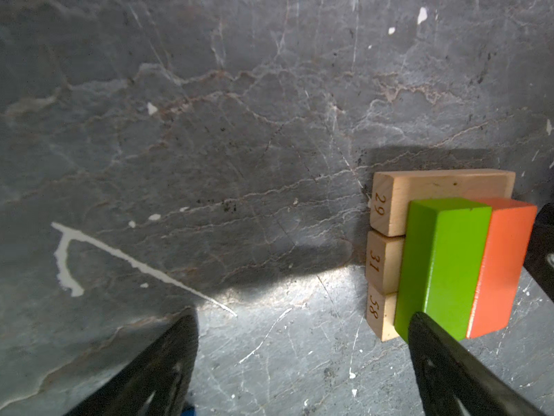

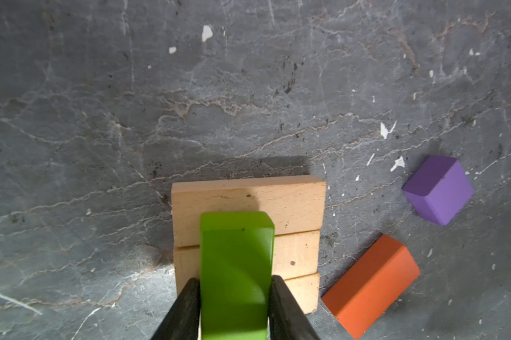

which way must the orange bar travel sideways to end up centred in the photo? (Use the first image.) left
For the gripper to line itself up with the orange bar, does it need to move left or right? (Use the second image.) right
